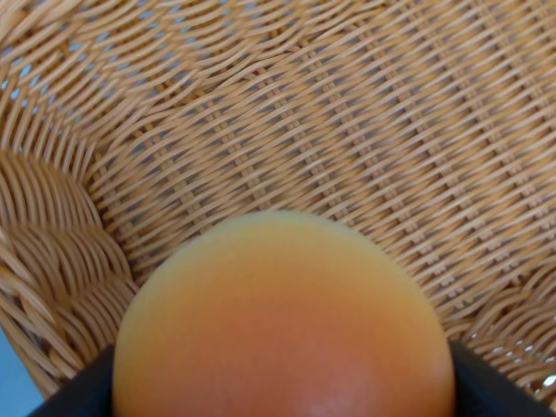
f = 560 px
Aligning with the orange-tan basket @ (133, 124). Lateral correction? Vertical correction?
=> Left by 52 millimetres / up by 28 millimetres.
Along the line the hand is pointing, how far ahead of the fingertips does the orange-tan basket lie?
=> Approx. 103 millimetres.
